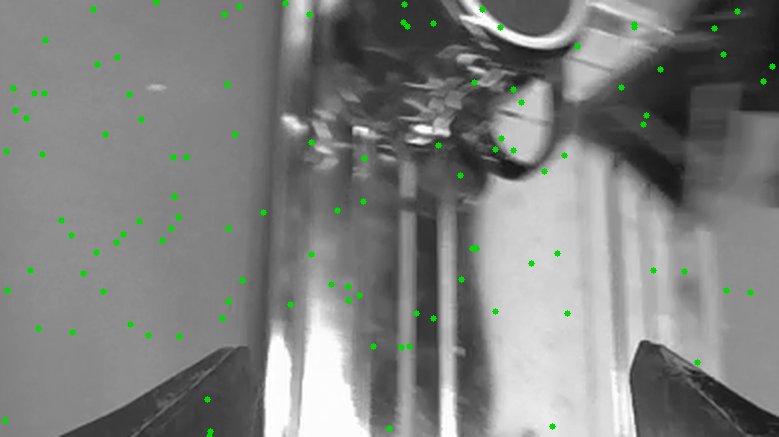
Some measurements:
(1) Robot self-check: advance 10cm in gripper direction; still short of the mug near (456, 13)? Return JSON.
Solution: {"answer": true}
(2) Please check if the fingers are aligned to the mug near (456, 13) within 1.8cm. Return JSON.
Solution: {"answer": false}
